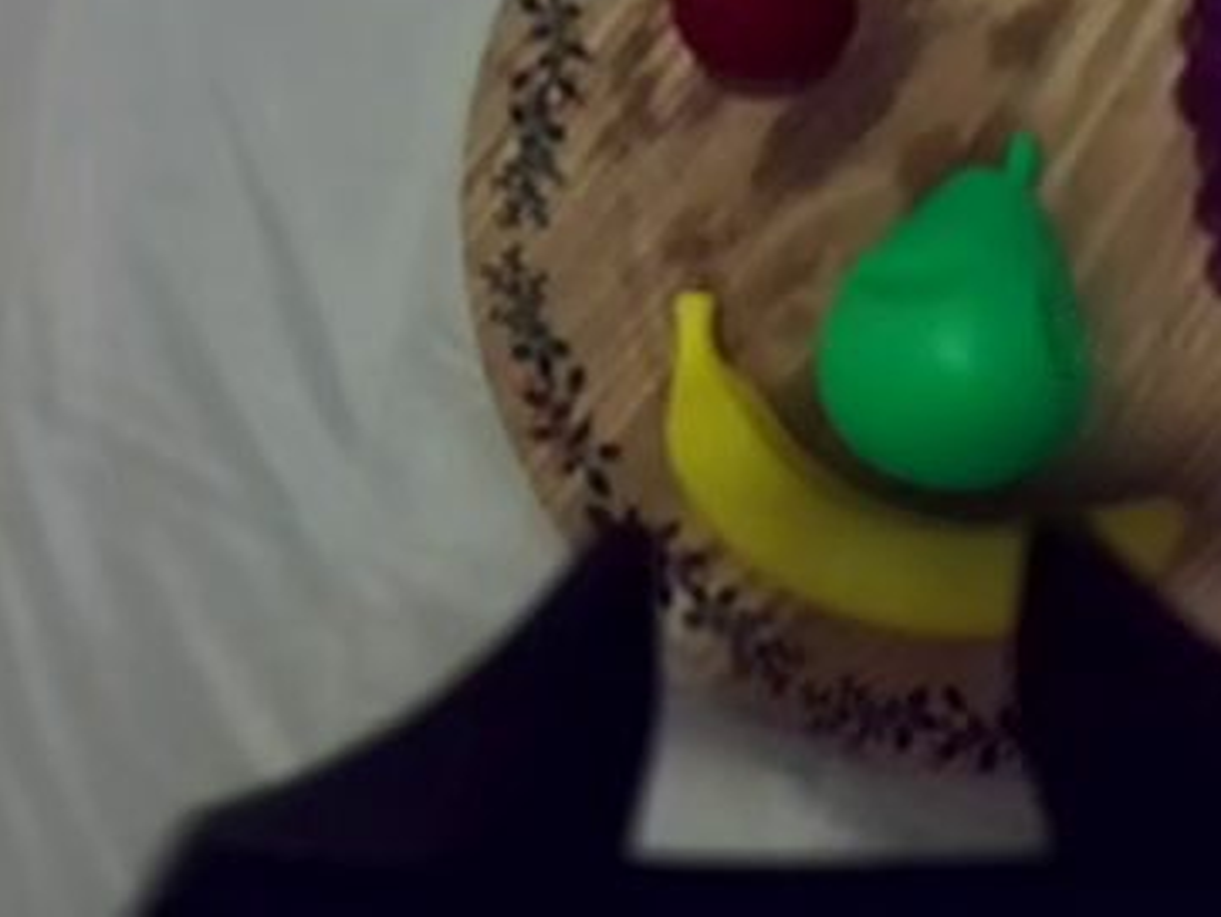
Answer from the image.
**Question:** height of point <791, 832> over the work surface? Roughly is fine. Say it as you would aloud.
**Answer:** zero centimetres

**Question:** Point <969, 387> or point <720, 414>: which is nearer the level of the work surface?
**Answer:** point <720, 414>

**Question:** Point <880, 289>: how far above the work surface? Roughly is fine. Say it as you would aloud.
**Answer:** six centimetres

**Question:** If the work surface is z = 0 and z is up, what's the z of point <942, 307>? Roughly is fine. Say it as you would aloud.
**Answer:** six centimetres

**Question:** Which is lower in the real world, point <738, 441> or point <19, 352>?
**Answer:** point <19, 352>

